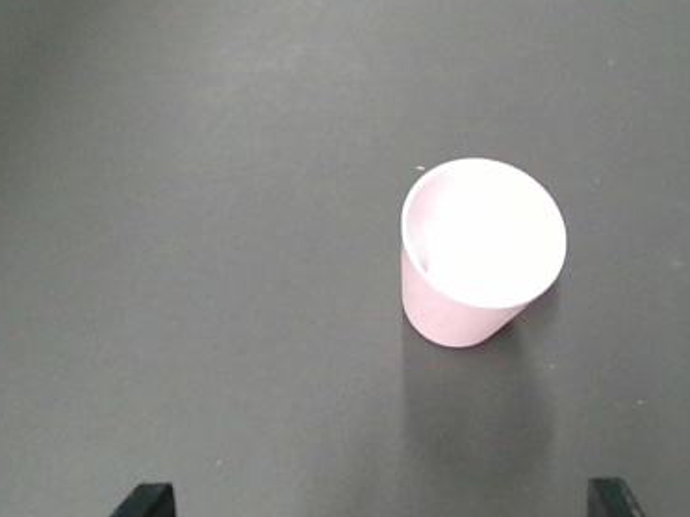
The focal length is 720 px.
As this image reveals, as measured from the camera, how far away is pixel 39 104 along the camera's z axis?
1.424ft

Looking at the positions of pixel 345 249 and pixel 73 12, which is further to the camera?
pixel 73 12

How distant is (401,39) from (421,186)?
186mm

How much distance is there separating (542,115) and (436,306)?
18.9cm

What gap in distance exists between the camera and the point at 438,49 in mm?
472

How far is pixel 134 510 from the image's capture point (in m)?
0.142

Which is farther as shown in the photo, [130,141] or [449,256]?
[130,141]

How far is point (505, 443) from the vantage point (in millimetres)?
354

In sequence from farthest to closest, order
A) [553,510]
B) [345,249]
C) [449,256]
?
[345,249]
[449,256]
[553,510]

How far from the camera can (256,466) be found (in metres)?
0.345

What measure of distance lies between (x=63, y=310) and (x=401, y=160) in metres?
0.200

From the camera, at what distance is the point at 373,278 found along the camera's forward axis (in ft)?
1.291

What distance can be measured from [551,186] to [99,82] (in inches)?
10.92

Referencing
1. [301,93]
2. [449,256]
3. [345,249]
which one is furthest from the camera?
[301,93]

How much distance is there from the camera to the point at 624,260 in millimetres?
406

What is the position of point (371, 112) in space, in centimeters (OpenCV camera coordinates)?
(1.8, -9.1, 44.5)

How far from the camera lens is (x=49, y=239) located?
0.395 meters

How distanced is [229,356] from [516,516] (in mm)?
161

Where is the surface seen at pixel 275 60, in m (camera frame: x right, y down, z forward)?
(-0.042, -0.125, 0.459)

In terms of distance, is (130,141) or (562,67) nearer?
(130,141)

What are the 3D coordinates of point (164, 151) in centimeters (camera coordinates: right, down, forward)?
(-10.2, -6.1, 42.4)

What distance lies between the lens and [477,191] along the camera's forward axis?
0.345 metres
